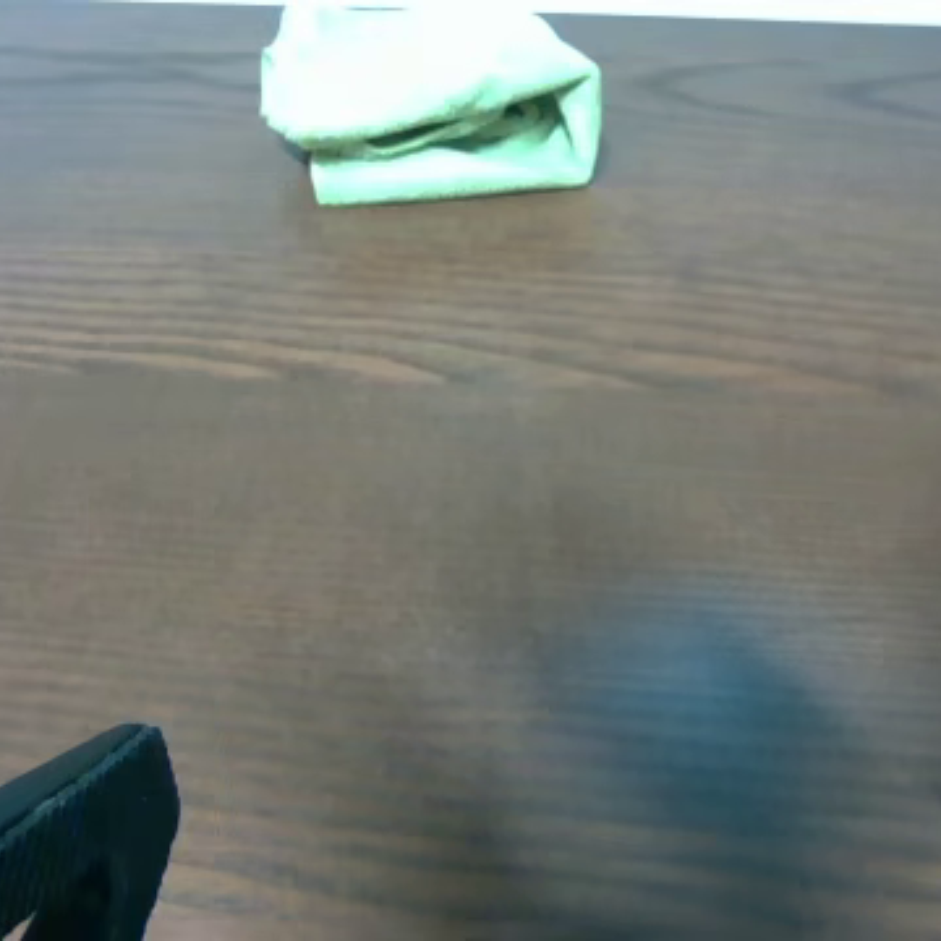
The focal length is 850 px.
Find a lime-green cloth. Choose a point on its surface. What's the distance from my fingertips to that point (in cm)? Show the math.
Where the fingertips would meet: at (545, 772), depth ≈ 9.5 cm
Lime-green cloth: at (435, 100), depth ≈ 36.0 cm
Forward = object depth − fingertip depth = 36.0 − 9.5 = 26.5 cm
Right of the fingertips ≈ -5.0 cm
Down from the fingertips ≈ -19.2 cm
Straight-line distance = √(forward² + right² + down²) = √(26.5² + (-5.0)² + (-19.2)²) = 33.1 cm
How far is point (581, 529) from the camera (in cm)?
27.1
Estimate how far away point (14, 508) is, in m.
0.271
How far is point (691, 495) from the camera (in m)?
0.281
